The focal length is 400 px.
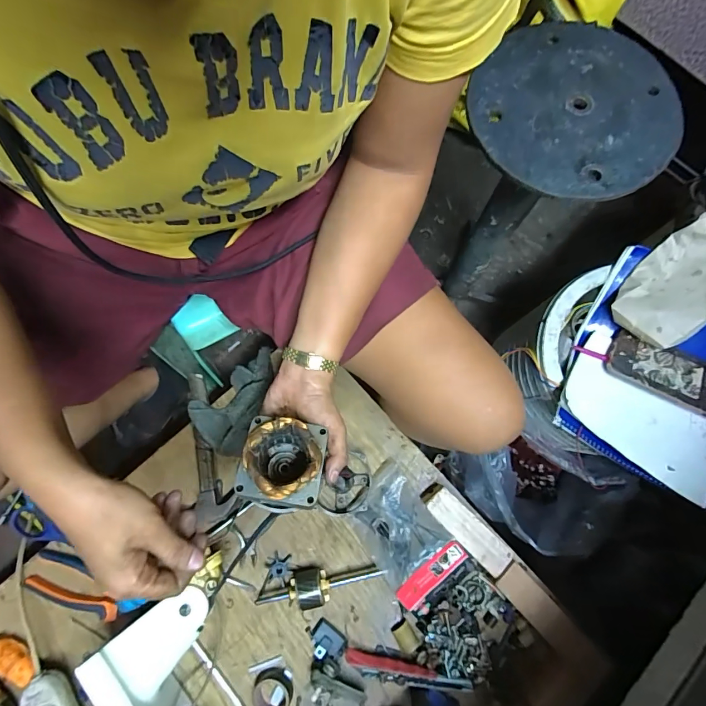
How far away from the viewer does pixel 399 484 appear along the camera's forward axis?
54.8cm

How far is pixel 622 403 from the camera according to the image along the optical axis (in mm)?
564

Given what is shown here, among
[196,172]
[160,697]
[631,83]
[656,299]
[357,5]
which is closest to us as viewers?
[357,5]

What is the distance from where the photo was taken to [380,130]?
331 mm

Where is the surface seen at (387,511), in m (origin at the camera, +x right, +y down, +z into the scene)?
(0.046, 0.213, 0.542)

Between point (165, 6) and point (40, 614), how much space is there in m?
0.675

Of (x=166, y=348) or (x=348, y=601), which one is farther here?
(x=166, y=348)

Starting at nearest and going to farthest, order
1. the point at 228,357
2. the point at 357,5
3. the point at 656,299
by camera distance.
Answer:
the point at 357,5, the point at 656,299, the point at 228,357

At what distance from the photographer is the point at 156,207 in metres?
0.260

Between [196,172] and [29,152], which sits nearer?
[29,152]

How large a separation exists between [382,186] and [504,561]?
468mm

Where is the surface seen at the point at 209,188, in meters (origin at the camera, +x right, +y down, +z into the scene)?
(-0.093, -0.107, 0.261)

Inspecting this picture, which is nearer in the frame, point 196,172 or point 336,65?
point 336,65

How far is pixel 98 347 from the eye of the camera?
18.74 inches

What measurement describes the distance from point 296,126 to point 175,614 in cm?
52.3

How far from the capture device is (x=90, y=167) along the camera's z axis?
21.8 cm

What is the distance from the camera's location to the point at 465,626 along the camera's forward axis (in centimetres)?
49.0

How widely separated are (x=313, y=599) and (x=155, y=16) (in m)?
0.555

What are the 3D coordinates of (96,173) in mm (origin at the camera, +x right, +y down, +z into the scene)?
(-141, -99, 222)

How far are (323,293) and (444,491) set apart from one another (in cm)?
31.3

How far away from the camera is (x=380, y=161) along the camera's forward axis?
0.354 m

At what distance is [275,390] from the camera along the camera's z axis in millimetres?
410

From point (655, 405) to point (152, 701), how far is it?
0.726 meters
